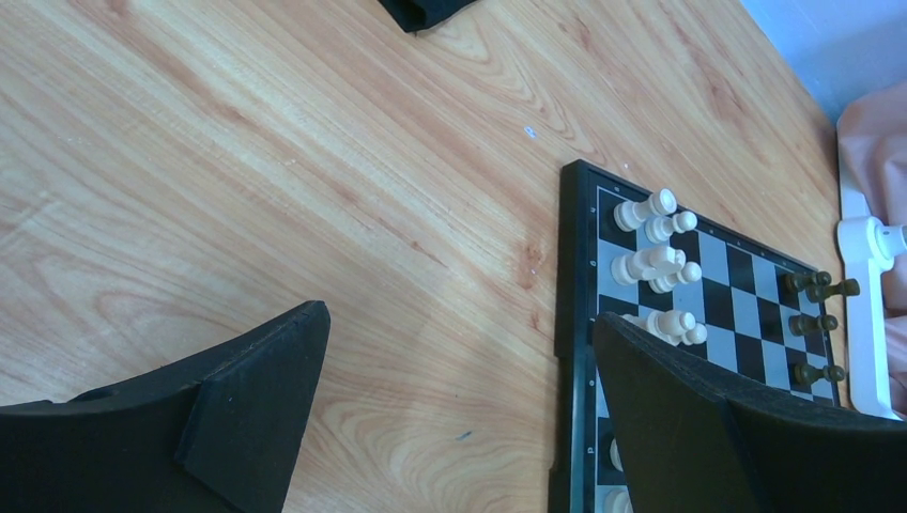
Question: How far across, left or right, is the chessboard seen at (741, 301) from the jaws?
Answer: right 19.3 centimeters

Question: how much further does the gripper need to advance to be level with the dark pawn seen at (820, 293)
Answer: 13.7 centimeters

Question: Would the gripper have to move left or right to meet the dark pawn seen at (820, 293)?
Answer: right

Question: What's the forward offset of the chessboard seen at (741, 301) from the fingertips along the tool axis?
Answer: 10.4 centimeters

